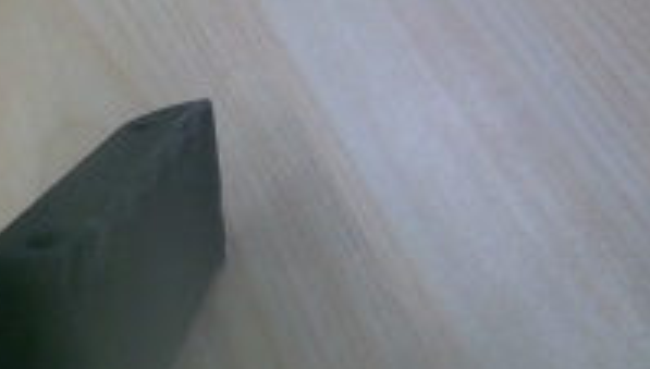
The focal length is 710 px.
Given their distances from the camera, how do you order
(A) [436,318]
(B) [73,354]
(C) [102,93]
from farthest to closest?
(C) [102,93] > (A) [436,318] > (B) [73,354]

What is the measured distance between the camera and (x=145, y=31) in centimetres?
12.5

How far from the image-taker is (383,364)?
98 mm

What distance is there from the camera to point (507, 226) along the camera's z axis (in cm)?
10.3

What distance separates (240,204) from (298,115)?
17 millimetres

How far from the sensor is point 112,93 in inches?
4.76

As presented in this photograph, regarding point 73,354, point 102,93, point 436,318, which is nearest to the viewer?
point 73,354

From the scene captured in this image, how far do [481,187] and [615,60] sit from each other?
3.2 cm

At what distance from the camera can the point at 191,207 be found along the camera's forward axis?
0.278 ft

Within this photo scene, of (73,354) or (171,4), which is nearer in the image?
(73,354)

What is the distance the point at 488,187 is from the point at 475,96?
0.63 inches

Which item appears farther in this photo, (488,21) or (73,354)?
(488,21)

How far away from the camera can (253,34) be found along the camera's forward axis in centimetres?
12.2

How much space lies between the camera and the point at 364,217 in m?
0.11

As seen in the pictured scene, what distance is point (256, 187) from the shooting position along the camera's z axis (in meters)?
0.11

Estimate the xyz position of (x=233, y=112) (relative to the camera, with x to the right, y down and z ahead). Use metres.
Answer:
(-0.014, -0.012, 0.117)

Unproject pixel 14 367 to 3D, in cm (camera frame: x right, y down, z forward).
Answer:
(-2.6, 1.5, 6.6)

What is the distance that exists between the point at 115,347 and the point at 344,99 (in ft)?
0.19

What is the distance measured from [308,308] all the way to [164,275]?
28mm

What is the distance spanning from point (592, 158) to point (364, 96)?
0.04 metres

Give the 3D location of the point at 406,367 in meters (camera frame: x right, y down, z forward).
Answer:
(0.011, 0.024, 0.098)

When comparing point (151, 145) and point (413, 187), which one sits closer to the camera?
point (151, 145)

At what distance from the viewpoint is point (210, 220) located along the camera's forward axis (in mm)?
95
